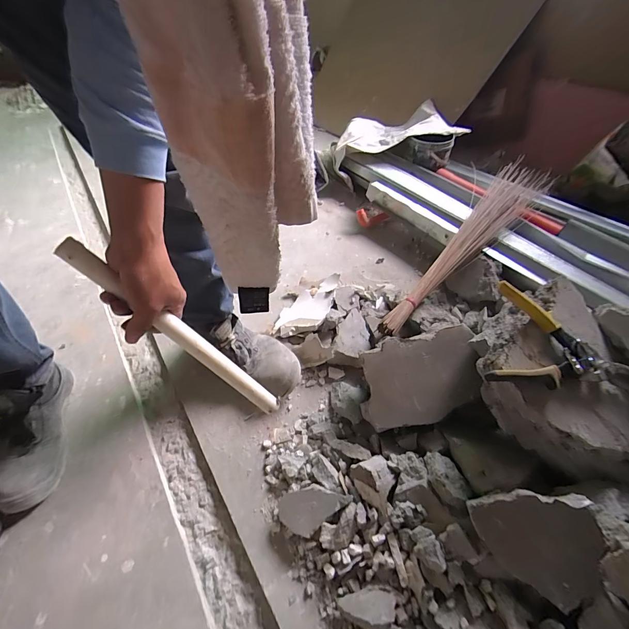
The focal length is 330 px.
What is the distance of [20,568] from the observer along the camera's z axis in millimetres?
497

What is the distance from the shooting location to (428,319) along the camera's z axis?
30.05 inches

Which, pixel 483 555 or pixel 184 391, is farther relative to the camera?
pixel 184 391

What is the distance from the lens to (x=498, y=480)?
0.477 m

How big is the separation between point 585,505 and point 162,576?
59.4cm

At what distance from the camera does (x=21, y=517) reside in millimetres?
548

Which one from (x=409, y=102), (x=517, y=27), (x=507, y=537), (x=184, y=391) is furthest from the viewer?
(x=409, y=102)

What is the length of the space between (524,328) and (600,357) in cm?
11.3

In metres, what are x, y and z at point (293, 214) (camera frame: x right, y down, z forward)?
(-0.014, -0.065, 0.210)

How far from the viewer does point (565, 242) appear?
91.1 cm

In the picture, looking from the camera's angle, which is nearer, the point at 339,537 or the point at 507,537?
the point at 507,537

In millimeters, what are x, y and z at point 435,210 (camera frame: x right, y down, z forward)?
(382, -326, 1028)

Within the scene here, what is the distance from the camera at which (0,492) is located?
0.512 metres

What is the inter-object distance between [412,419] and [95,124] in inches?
23.40

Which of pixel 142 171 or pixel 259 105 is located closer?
pixel 259 105

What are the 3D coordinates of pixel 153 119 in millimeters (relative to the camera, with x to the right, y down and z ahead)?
(-165, -200, 334)

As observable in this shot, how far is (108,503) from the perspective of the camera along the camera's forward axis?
559 mm

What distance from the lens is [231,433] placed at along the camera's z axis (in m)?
0.643

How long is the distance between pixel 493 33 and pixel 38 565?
2.093 meters

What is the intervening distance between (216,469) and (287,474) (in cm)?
13.3

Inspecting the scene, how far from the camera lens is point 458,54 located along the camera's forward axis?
1425 millimetres

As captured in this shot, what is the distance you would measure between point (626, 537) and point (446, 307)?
1.828 ft

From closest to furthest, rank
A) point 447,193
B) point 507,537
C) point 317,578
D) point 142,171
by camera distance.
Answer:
point 142,171 → point 507,537 → point 317,578 → point 447,193
